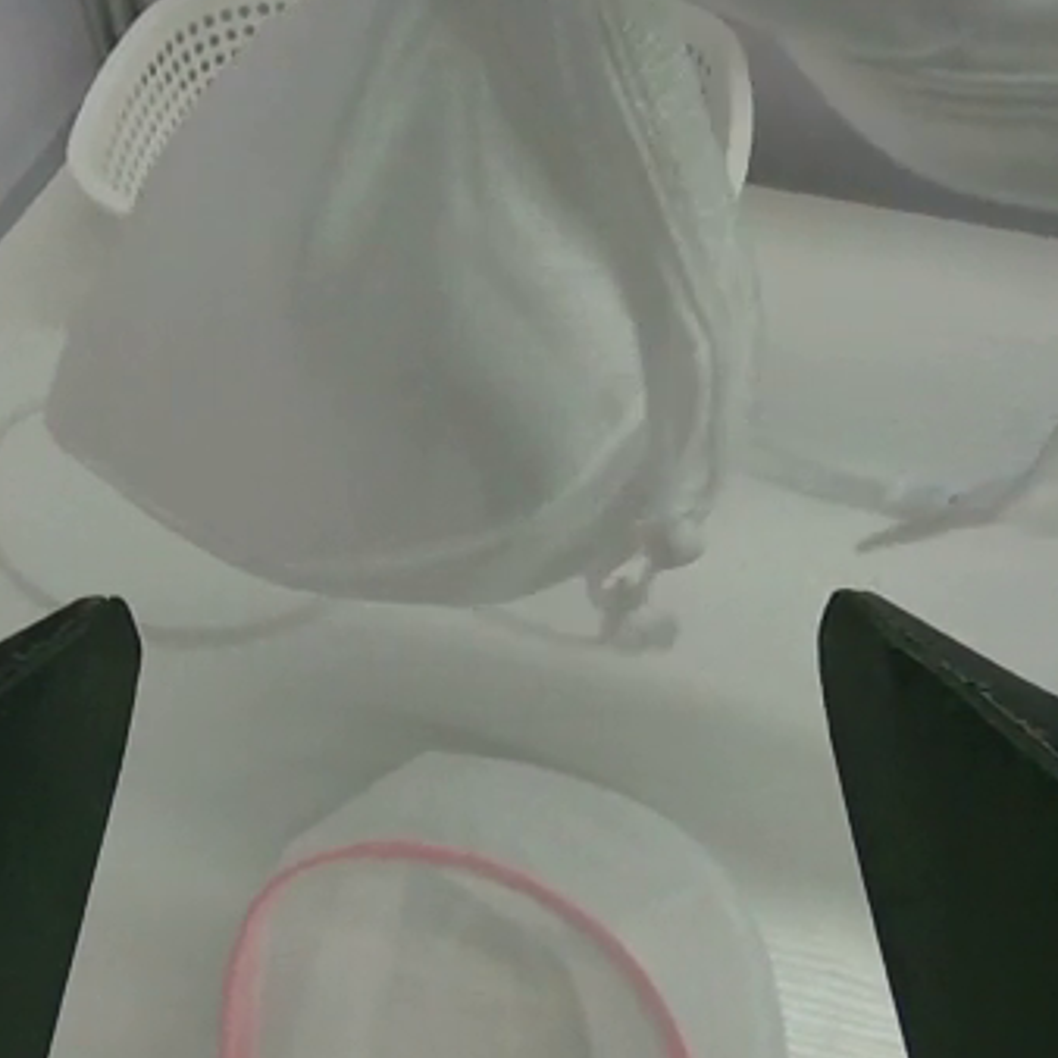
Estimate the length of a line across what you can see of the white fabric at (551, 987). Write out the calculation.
Physical size: about 19.7 cm
Edges: (230, 987), (771, 987)
Size in pixels = 771 - 230 = 541 px
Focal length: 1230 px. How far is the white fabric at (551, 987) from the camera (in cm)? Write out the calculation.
Distance from the camera = focal length * physical size / size in pixels = 1230 * 19.7 / 541 = 44.8 cm
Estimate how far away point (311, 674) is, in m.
0.538
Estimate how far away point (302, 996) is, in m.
0.399
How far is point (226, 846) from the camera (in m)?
0.490
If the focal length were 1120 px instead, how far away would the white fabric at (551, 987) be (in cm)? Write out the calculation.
Distance from the camera = focal length * physical size / size in pixels = 1120 * 19.7 / 541 = 40.8 cm
